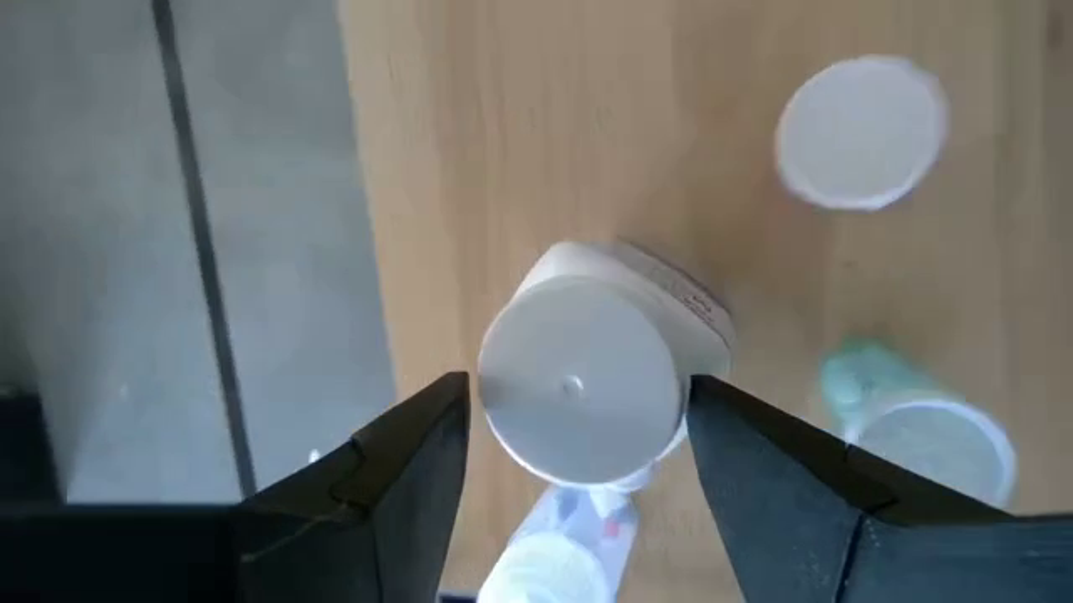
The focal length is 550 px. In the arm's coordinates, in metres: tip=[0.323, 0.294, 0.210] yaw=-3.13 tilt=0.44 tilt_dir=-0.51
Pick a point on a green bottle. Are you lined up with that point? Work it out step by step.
Green bottle: pixel (916, 427)
Where the gripper would land: (590, 400)
Offset right in the picture ≈ 0.059 m
Offset up in the picture ≈ -0.003 m
Picture right, in the arm's axes = (cos(yaw), sin(yaw)) = (cos(-3.13), sin(-3.13)) = (-1.000, -0.012)
Picture up, in the arm's axes = (-sin(yaw), cos(yaw)) = (0.012, -1.000)
Move = offset right * picture right + offset up * picture up = 0.059 * (-1.000, -0.012) + (-0.003) * (0.012, -1.000) = (-0.059, 0.002) m
Target = tip + move = (0.323, 0.294) + (-0.059, 0.002) = (0.264, 0.296) m
Distance to move = sqrt((-0.059)^2 + 0.002^2) = 0.059 m
Lined up (within 0.02 m)? 0.059 >= 0.02, so no
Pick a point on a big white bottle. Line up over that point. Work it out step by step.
Big white bottle: pixel (587, 377)
Where the gripper would land: (590, 400)
Offset right in the picture ≈ 0.002 m
Offset up in the picture ≈ 0.007 m
Picture right, in the arm's axes = (cos(yaw), sin(yaw)) = (cos(-3.13), sin(-3.13)) = (-1.000, -0.012)
Picture up, in the arm's axes = (-sin(yaw), cos(yaw)) = (0.012, -1.000)
Move = offset right * picture right + offset up * picture up = 0.002 * (-1.000, -0.012) + 0.007 * (0.012, -1.000) = (-0.002, -0.007) m
Target = tip + move = (0.323, 0.294) + (-0.002, -0.007) = (0.321, 0.287) m
Distance to move = sqrt((-0.002)^2 + (-0.007)^2) = 0.007 m
Lined up to begin with (within 0.02 m)? 0.007 < 0.02, so yes
